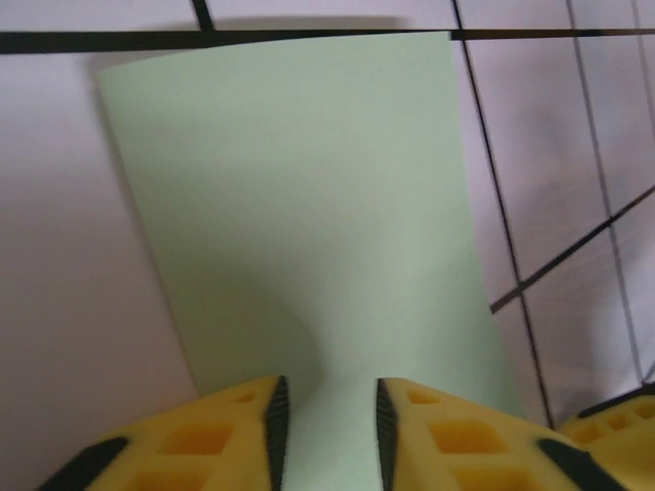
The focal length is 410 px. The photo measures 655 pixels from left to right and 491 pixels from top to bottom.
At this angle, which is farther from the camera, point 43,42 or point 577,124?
point 577,124

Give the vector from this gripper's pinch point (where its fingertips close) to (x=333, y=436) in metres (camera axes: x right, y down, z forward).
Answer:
(0.001, 0.015, 0.012)

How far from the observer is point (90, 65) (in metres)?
0.077

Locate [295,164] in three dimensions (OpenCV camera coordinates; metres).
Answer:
(-0.008, -0.021, 0.103)

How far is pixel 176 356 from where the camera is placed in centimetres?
8.4

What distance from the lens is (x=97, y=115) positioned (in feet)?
0.255

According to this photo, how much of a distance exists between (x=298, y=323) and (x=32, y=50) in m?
0.077

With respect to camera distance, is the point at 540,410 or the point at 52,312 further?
the point at 540,410

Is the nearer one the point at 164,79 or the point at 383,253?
the point at 164,79

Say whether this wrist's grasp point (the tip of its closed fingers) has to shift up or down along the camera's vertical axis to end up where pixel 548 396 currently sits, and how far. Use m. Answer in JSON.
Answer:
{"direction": "down", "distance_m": 0.029}

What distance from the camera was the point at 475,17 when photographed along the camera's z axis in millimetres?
153

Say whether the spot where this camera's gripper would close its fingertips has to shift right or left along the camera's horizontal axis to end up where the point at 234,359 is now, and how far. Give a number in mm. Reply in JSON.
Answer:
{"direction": "left", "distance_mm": 22}

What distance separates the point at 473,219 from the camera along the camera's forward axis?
0.478 ft

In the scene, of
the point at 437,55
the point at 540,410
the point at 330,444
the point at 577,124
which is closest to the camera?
the point at 330,444

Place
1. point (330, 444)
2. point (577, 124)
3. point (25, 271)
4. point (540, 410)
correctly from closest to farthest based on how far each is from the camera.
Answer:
point (25, 271) → point (330, 444) → point (540, 410) → point (577, 124)

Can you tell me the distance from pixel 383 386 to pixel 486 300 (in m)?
0.079

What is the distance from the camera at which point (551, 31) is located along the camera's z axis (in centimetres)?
19.0

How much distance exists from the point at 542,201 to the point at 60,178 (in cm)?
17.7

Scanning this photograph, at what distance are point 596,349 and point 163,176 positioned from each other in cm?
21.5

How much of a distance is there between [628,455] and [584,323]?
6.7cm

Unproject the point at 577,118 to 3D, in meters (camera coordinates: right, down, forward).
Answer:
(0.127, -0.065, 0.201)

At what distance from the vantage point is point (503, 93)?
16.2 centimetres

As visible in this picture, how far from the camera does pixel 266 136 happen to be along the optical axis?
0.324 ft

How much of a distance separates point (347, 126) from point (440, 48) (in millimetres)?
55

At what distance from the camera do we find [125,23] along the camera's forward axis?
0.081 metres

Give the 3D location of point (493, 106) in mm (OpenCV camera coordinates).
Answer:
(66, -55, 157)

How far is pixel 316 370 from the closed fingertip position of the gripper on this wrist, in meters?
0.011
